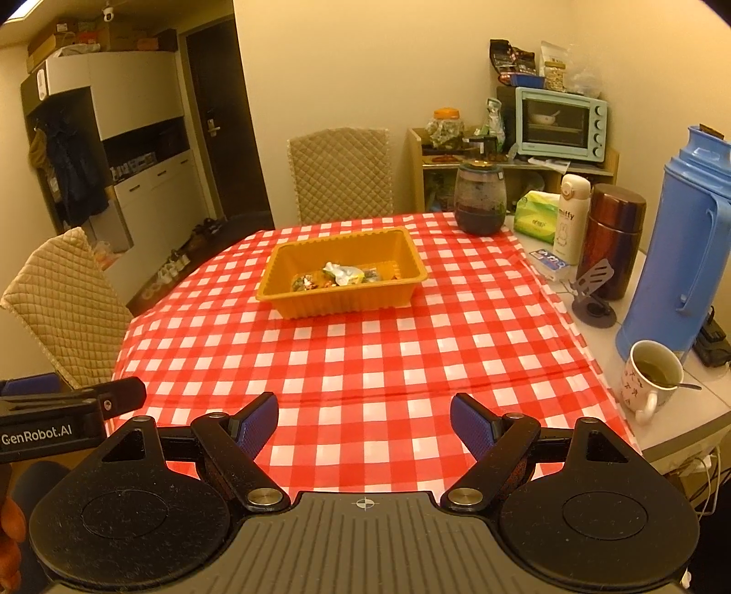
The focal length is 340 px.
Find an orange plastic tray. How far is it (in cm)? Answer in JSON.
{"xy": [389, 250], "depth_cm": 69.3}
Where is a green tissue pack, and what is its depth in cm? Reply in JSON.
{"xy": [537, 211], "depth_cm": 72.0}
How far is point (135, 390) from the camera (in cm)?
15.9
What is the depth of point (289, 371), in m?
0.484
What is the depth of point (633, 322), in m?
0.400
